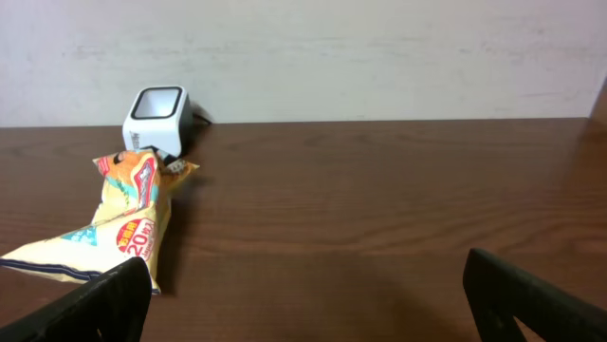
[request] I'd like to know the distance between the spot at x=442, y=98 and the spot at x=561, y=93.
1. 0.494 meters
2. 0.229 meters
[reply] 2.
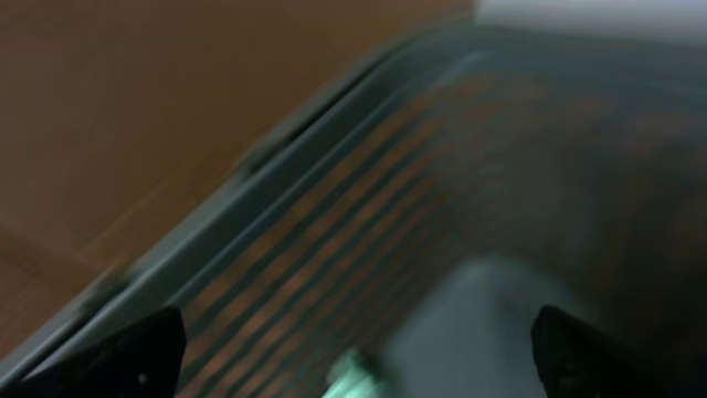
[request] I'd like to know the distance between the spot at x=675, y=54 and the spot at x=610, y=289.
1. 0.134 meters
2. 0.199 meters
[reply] 2.
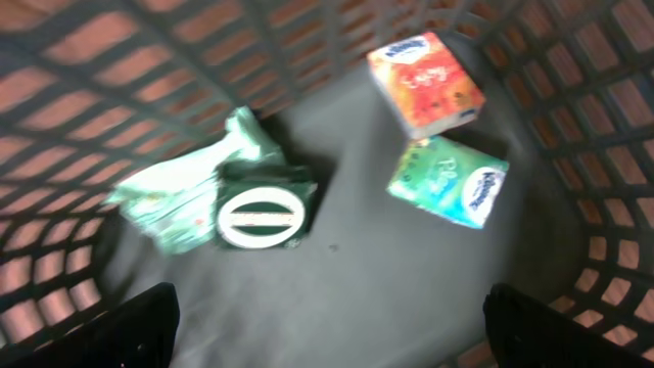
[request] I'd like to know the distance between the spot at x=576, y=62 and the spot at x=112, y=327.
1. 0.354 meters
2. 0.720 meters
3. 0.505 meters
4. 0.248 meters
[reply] 4.
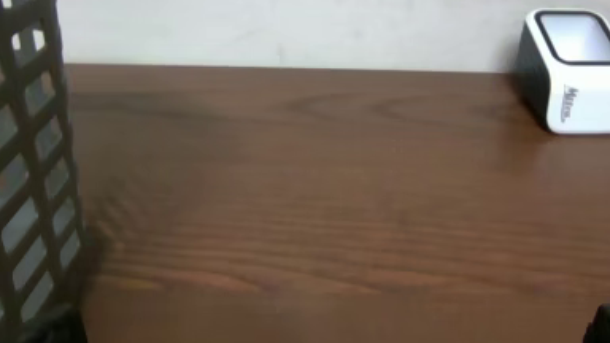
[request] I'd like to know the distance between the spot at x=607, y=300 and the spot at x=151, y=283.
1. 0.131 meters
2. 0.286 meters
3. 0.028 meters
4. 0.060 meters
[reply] 2.
